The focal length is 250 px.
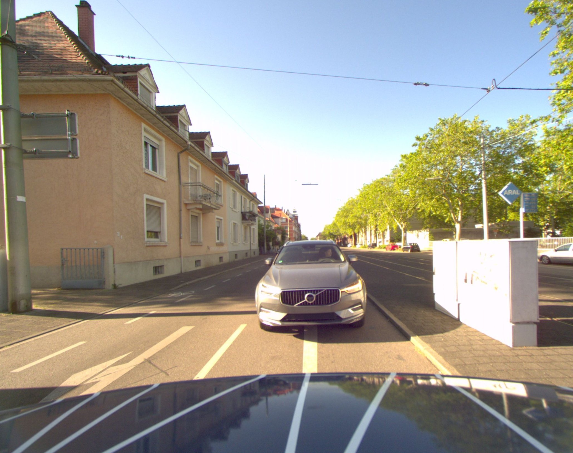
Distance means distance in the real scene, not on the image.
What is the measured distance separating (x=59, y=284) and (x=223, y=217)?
12.4 m

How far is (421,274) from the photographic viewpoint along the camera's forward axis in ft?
36.3

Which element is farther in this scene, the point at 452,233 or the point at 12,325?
the point at 452,233

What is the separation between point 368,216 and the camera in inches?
2738

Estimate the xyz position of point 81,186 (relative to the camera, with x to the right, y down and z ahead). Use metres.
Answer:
(-7.41, -1.39, 10.06)

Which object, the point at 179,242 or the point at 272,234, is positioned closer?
the point at 179,242

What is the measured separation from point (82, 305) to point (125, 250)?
3053mm

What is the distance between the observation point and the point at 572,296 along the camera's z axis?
582cm

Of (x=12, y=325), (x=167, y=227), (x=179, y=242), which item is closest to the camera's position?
(x=12, y=325)

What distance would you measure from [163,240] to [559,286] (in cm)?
1585

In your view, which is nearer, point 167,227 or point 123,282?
point 123,282

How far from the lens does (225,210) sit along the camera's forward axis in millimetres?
22456

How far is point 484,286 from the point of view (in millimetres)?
3335

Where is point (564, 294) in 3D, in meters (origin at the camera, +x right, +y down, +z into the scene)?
(7.57, 1.82, 6.08)

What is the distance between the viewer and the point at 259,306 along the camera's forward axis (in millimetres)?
4016

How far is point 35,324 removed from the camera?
237 inches

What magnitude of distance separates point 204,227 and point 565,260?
894 inches

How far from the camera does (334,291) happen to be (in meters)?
3.84

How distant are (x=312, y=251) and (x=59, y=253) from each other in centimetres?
931

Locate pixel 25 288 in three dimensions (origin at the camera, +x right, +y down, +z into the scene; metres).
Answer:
(-6.14, 1.49, 6.45)

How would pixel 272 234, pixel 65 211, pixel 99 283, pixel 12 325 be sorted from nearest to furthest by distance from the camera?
pixel 12 325
pixel 99 283
pixel 65 211
pixel 272 234

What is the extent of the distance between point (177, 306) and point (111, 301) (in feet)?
8.42

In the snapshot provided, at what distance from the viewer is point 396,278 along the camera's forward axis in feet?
33.4
